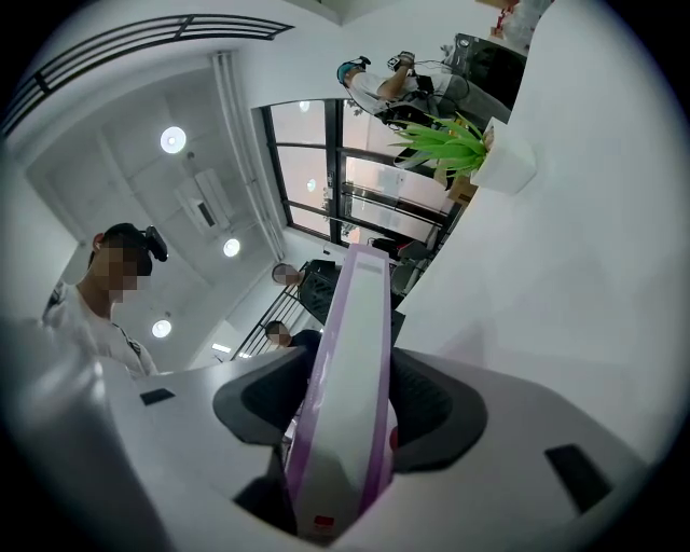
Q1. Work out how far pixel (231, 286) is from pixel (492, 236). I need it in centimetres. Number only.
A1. 670.0

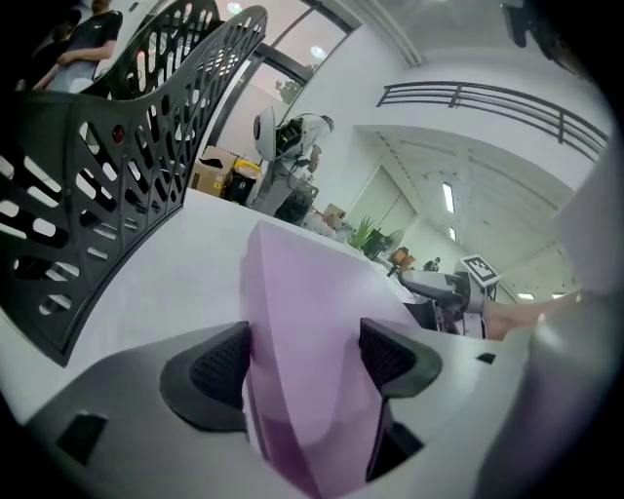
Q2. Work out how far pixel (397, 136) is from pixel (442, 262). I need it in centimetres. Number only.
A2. 475.8

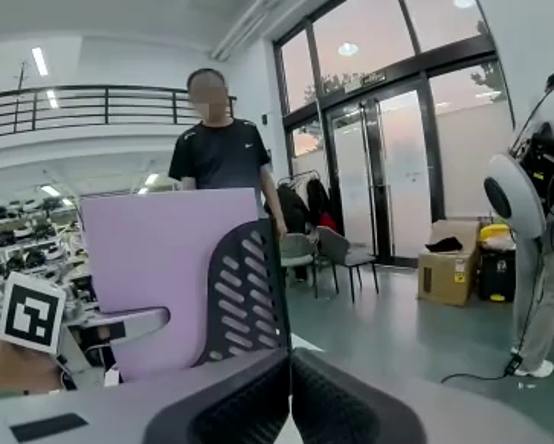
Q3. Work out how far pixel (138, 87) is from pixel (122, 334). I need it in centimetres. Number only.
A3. 511.8

